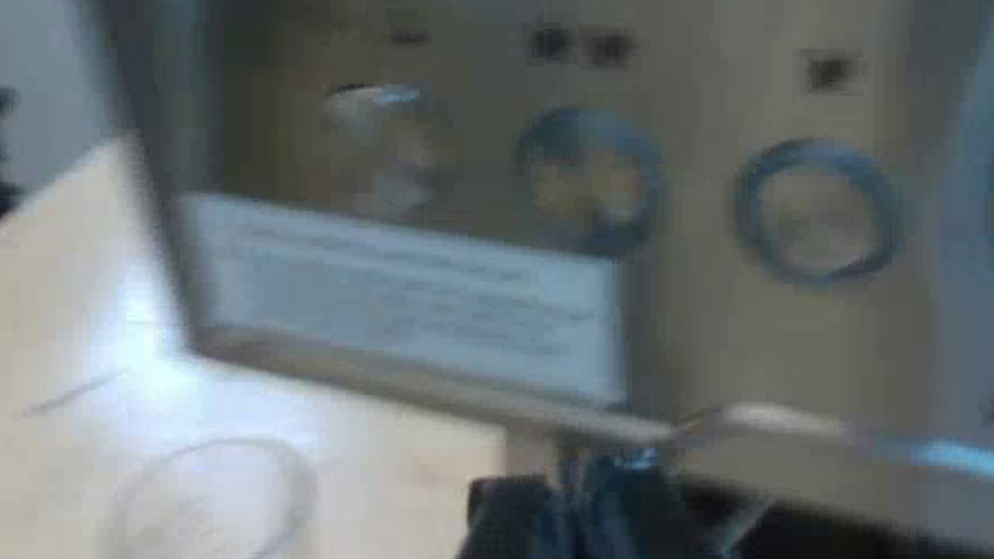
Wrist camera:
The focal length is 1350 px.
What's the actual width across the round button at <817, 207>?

Just about 1.9 cm.

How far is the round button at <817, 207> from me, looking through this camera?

16.3 cm from the camera.

